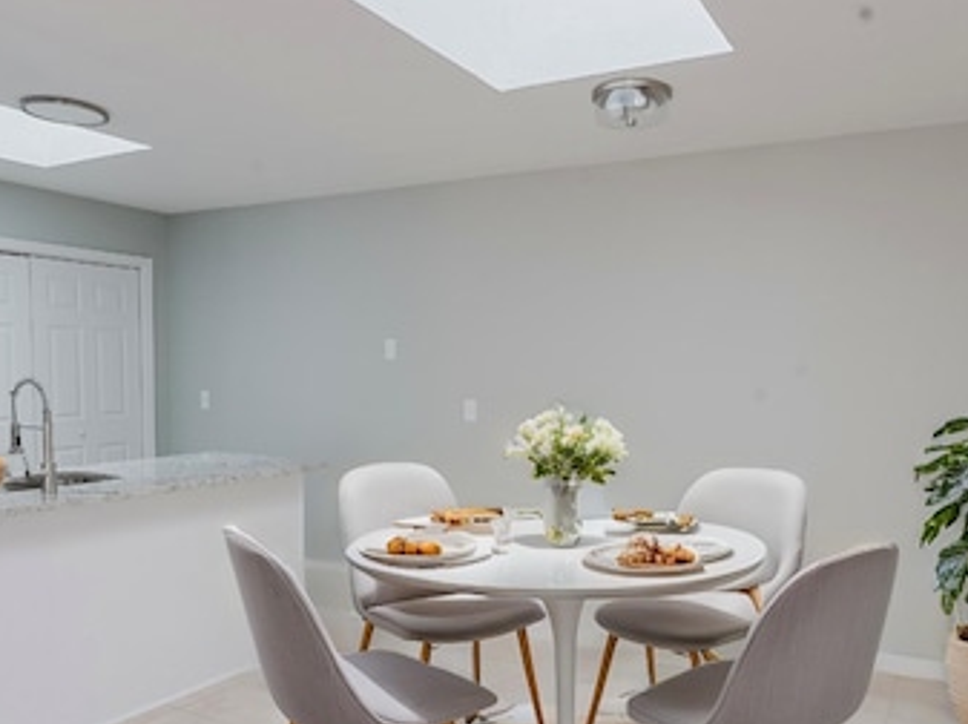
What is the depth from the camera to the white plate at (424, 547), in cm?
224.2
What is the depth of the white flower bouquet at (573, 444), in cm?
238.1
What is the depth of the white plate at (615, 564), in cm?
211.1
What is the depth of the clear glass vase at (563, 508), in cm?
242.4
